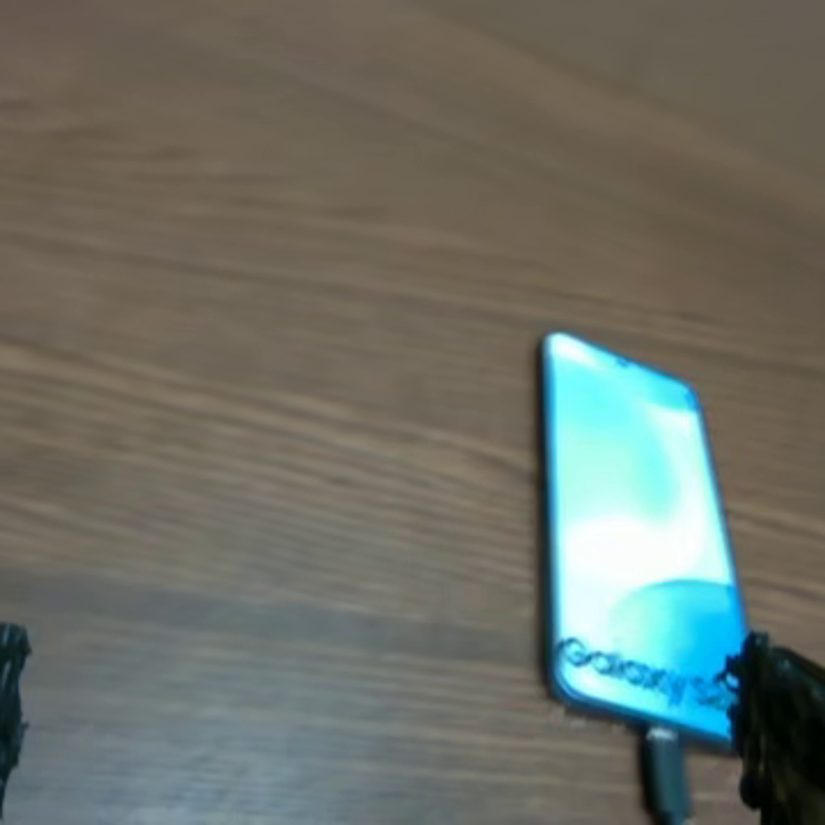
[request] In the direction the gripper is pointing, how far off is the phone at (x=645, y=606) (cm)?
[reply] 11.7
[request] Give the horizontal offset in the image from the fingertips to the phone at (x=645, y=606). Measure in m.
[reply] 0.083 to the right
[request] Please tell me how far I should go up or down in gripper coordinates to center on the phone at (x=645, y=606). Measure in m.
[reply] 0.088 down
